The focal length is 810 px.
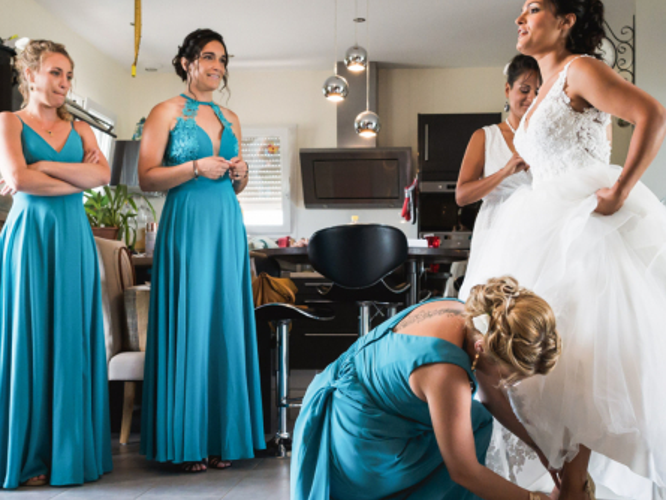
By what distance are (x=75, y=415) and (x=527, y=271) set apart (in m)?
1.75

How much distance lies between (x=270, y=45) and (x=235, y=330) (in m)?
4.56

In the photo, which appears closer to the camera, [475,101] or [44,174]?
[44,174]

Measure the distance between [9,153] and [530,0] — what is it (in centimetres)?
190

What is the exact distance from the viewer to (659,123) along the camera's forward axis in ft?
7.28

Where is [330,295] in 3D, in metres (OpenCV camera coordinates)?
(-0.02, 0.22, 3.85)

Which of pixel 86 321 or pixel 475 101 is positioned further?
pixel 475 101

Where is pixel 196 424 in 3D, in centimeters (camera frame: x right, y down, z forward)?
(-55, 71, 324)

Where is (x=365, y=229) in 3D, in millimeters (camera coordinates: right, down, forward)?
(143, -88, 3605)

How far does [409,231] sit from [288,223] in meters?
1.19

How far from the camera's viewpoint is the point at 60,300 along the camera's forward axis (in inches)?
119

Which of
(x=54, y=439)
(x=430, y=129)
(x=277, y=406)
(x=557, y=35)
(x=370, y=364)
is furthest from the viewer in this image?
(x=430, y=129)

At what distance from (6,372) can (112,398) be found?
1.55 metres

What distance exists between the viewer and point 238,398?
332 centimetres

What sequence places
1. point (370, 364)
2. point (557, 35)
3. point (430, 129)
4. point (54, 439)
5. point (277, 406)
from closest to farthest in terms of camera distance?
1. point (370, 364)
2. point (557, 35)
3. point (54, 439)
4. point (277, 406)
5. point (430, 129)

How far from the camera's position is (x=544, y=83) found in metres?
2.53

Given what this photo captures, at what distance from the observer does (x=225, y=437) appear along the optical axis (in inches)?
130

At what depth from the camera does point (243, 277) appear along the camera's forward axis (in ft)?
11.2

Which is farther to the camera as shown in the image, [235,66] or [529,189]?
[235,66]

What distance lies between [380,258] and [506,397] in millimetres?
1479

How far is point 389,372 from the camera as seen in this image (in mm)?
1928

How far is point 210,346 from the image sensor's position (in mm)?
3325

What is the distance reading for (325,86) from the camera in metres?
5.86
